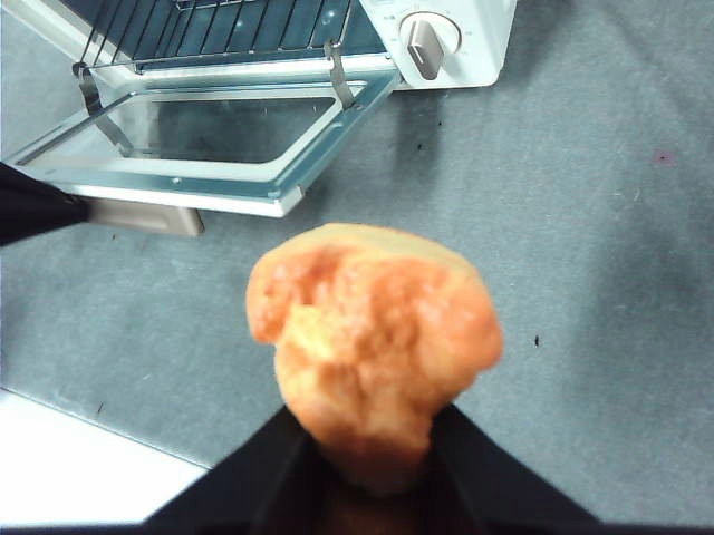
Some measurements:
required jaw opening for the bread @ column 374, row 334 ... 43 mm
